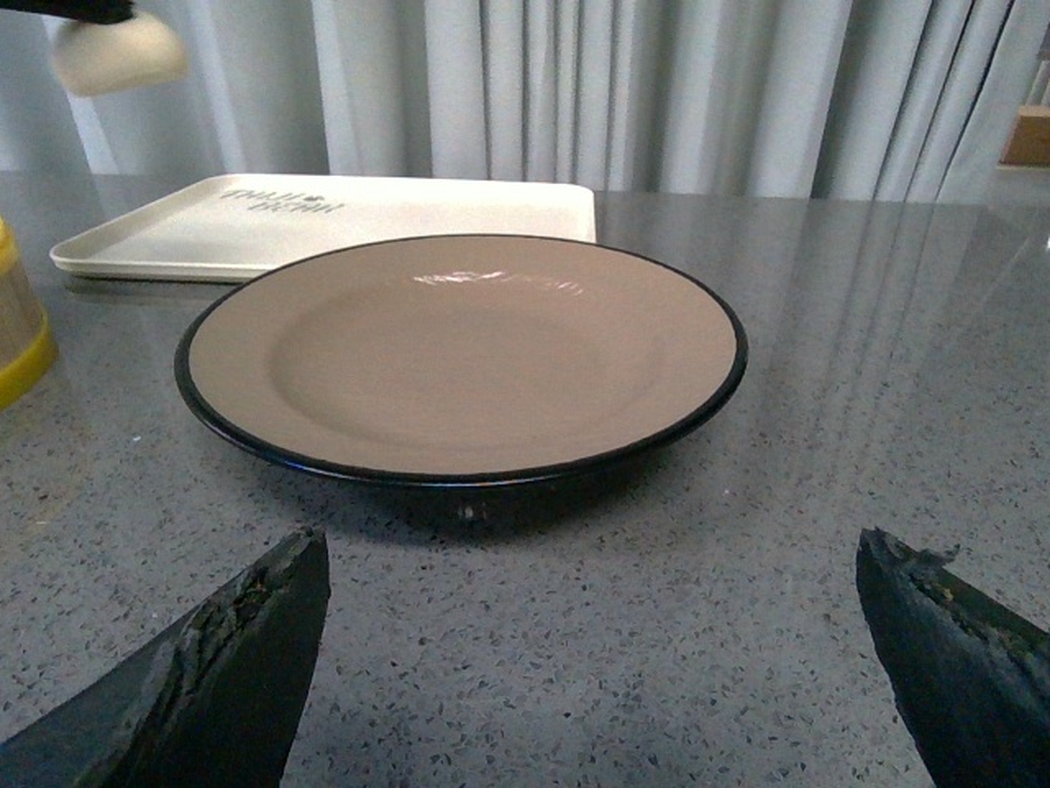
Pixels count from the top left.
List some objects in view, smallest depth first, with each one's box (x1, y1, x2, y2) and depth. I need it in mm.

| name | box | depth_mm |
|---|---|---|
| cream round object | [176, 235, 746, 486] | 307 |
| yellow cylindrical container | [0, 218, 57, 409] | 316 |
| white rectangular tray | [51, 174, 596, 281] | 543 |
| white curtain | [0, 0, 1050, 202] | 649 |

